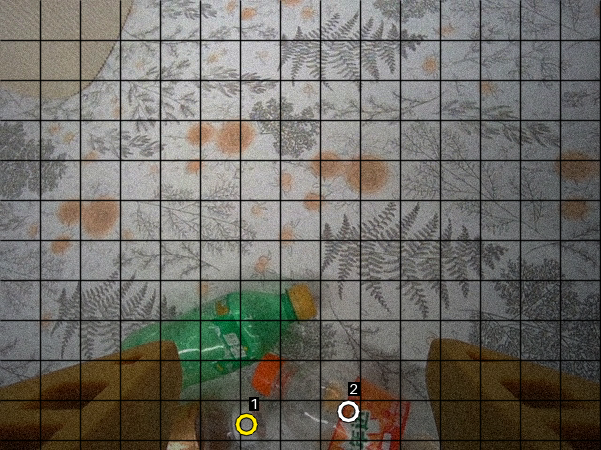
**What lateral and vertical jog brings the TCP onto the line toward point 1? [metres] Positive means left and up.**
0.042, -0.186

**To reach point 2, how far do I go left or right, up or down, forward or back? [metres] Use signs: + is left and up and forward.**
-0.031, -0.152, 0.098

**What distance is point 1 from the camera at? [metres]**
0.276

